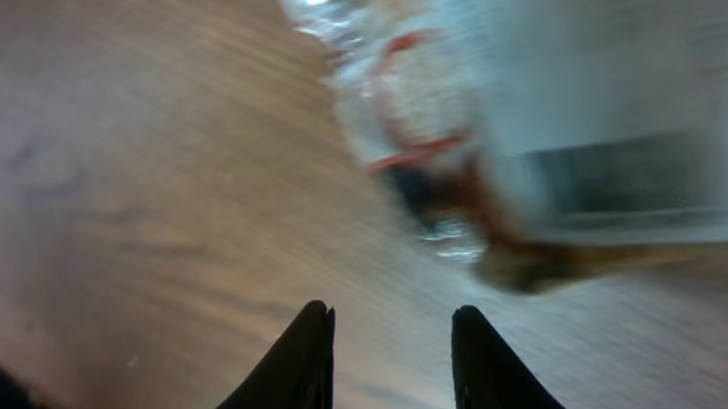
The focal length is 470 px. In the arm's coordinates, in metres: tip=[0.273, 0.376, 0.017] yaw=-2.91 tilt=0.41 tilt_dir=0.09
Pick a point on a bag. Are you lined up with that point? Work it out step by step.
Bag: at (598, 88)
Where the gripper would land: (446, 262)
Error right in the picture ≈ 0.030 m
Error up in the picture ≈ 0.047 m
Picture right, in the arm's axes = (cos(yaw), sin(yaw)) = (cos(-2.91), sin(-2.91)) = (-0.973, -0.230)
Picture up, in the arm's axes = (-sin(yaw), cos(yaw)) = (0.230, -0.973)
Move = error right × picture right + error up × picture up = 0.030 × (-0.973, -0.230) + 0.047 × (0.230, -0.973) = (-0.018, -0.053) m
Goal = tip + move = (0.273, 0.376) + (-0.018, -0.053) = (0.255, 0.323) m
Length of the move = √((-0.018)² + (-0.053)²) = 0.056 m
Lined up (within 0.02 m)? 0.056 ≥ 0.02, so no
